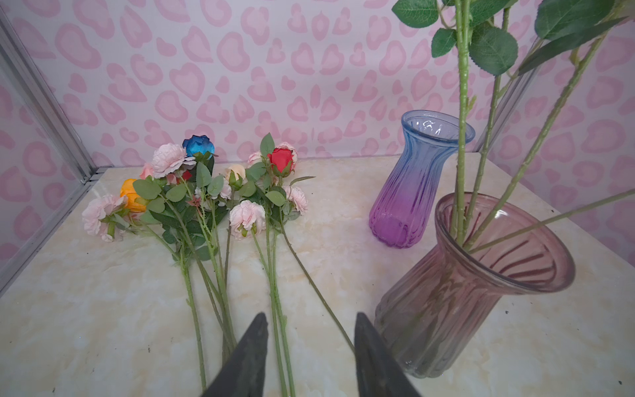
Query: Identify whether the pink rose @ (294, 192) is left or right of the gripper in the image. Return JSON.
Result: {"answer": "left"}
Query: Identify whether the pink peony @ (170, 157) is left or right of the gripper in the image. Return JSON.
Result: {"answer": "left"}
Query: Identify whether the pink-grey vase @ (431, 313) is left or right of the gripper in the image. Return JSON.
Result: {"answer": "right"}
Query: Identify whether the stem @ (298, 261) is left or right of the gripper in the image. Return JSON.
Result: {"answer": "left"}
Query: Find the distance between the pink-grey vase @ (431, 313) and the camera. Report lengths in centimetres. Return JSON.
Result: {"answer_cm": 22.7}
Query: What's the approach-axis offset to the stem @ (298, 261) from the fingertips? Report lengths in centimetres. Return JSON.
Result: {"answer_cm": 24.6}
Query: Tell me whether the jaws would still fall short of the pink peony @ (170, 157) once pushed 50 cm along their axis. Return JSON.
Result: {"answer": false}
